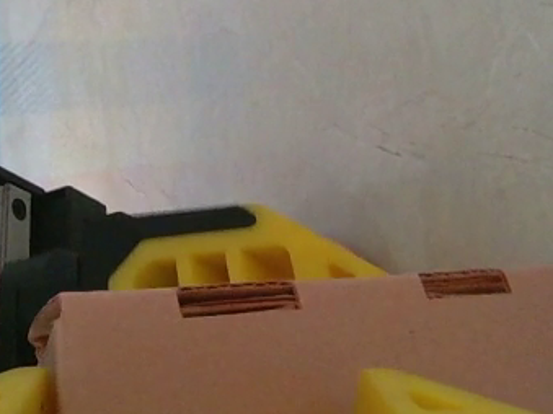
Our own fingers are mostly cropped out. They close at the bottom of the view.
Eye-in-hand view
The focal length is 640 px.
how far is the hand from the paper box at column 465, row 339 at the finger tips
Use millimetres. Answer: 48 mm
